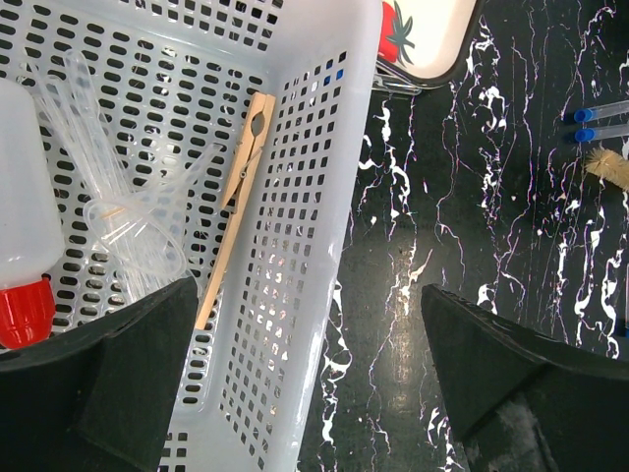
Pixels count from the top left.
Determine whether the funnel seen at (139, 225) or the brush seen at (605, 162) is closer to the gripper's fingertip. funnel
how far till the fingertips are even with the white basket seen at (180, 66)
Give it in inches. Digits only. 8
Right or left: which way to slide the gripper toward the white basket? left
